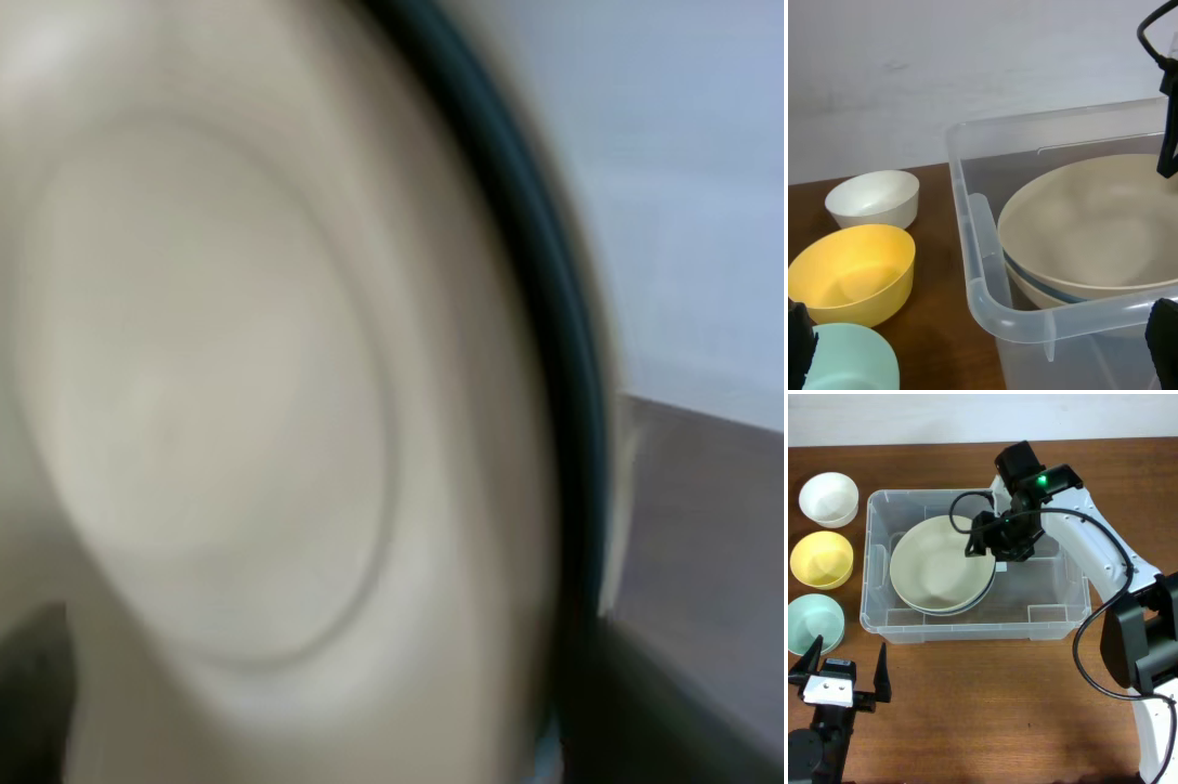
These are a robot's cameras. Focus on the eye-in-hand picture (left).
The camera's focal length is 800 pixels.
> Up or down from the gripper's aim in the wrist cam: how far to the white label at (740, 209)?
Up 37 mm
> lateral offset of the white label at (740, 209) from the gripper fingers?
Right 78 mm
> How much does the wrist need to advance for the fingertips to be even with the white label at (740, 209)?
65 mm
